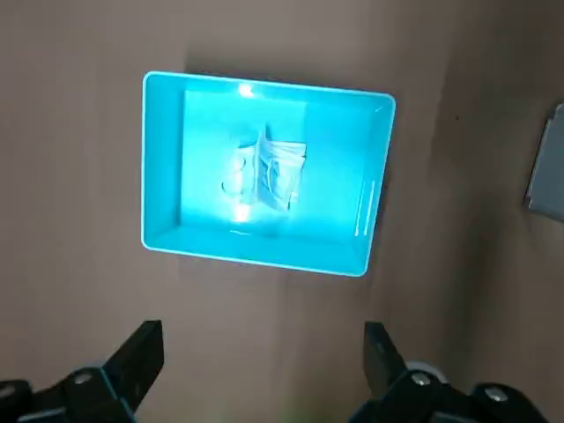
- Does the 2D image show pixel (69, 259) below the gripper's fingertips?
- no
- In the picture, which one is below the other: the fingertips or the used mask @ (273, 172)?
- the fingertips
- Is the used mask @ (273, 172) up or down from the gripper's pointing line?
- up
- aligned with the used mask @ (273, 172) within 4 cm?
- no
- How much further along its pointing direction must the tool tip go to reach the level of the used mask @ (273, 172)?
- 0.390 m
